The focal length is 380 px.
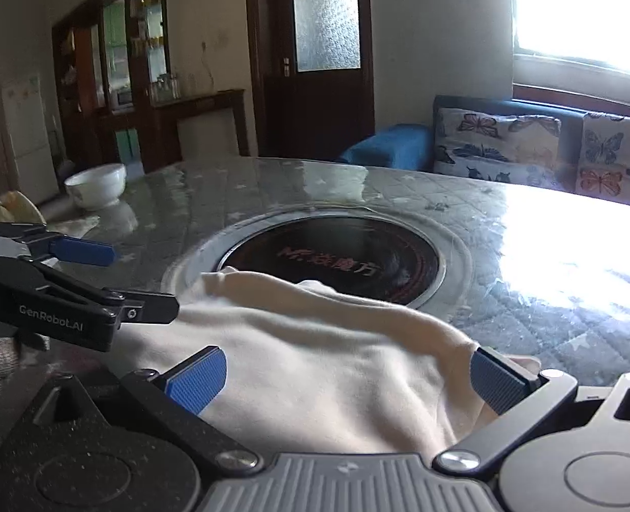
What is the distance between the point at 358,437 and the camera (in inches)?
6.40

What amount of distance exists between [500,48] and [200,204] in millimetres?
1818

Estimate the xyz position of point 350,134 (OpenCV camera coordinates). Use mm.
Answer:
(226, -801, 2395)

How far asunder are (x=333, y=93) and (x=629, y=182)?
187.5 cm

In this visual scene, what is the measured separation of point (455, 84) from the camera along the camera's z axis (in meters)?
1.772

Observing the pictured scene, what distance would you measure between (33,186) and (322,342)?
4.502m

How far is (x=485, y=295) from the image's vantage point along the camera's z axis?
0.301 m

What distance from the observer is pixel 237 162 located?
80.1 cm

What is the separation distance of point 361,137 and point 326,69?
63.4cm

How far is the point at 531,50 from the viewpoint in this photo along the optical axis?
2000 mm

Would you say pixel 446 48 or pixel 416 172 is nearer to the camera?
pixel 416 172

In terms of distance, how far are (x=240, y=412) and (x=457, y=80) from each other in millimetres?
2040

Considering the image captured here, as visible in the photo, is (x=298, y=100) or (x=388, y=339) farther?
(x=298, y=100)

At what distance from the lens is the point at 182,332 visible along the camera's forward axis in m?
0.247

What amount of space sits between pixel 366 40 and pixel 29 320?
2.216 metres

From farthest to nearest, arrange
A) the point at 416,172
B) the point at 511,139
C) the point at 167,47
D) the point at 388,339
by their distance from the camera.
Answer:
1. the point at 167,47
2. the point at 511,139
3. the point at 416,172
4. the point at 388,339

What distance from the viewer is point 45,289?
0.477 feet

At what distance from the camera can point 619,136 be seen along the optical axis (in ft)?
4.105

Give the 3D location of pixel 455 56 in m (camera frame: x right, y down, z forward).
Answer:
(0.729, -1.077, 1.705)

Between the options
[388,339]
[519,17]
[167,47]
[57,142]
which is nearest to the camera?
[388,339]

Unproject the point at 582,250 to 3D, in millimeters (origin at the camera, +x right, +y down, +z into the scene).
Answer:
(304, -7, 350)

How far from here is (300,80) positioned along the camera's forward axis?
242.6 cm

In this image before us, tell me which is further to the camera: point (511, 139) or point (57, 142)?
point (57, 142)
